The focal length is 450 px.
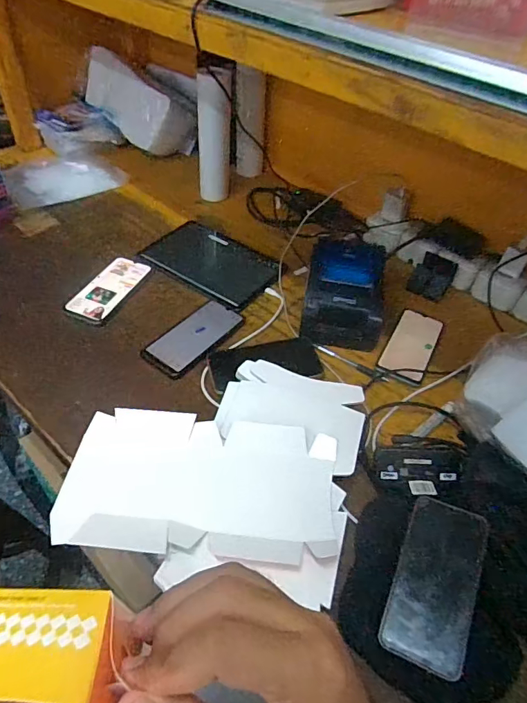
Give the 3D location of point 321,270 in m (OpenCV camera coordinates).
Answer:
(0.094, -0.131, 0.737)

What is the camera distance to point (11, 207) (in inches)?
35.57

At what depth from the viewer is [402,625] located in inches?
17.71

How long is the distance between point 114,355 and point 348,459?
372 millimetres

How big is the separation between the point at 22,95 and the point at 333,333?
2.939 feet

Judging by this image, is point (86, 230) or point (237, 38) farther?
point (86, 230)

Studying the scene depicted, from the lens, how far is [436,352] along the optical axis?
740 millimetres

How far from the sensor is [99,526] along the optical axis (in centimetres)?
50.7

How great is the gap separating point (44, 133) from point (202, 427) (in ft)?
2.902

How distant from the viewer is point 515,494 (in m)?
0.512

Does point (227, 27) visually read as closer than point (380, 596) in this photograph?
No

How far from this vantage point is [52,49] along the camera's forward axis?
3.304 feet

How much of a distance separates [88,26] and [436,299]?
3.178 ft

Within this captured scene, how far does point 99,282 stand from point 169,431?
342mm

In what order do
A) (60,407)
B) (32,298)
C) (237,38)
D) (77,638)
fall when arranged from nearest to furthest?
1. (77,638)
2. (237,38)
3. (60,407)
4. (32,298)

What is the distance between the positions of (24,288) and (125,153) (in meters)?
0.495

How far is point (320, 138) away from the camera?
933 millimetres

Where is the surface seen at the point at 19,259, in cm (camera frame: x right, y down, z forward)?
(-43.3, -16.4, 80.4)

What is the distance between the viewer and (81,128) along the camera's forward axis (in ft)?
3.488

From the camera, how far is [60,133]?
1057 millimetres

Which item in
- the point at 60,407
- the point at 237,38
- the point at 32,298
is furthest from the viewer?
the point at 32,298

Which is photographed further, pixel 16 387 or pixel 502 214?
pixel 502 214

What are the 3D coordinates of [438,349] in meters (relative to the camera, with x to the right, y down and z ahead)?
(0.289, -0.004, 0.746)
